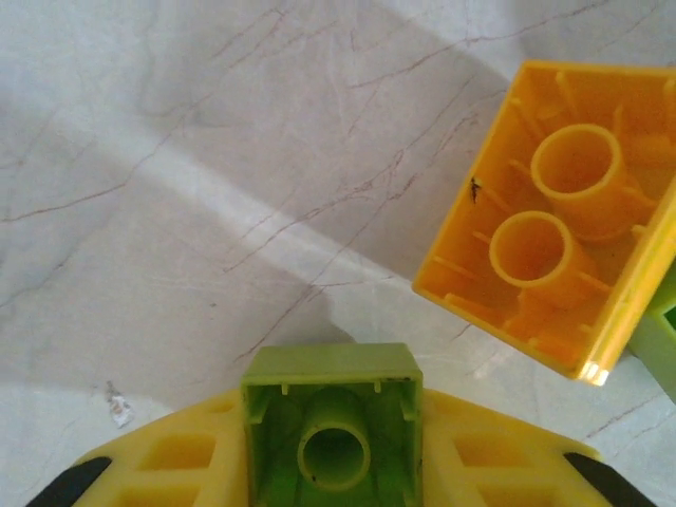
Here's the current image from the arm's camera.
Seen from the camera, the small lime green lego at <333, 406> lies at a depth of 74 mm.
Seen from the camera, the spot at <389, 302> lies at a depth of 96 mm.
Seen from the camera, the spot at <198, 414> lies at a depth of 77 mm.
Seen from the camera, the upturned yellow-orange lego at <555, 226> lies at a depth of 70 mm.
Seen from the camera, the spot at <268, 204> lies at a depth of 96 mm.
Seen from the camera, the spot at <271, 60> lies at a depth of 93 mm.
